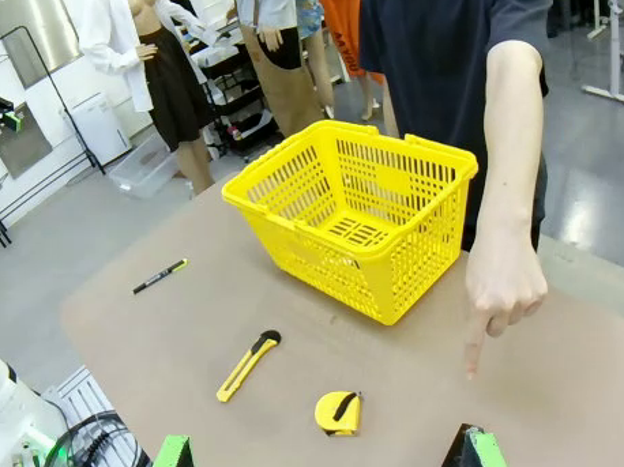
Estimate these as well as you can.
true width of the tape measure ... 0.06m
less depth (the tape measure vs the basket) ... The tape measure
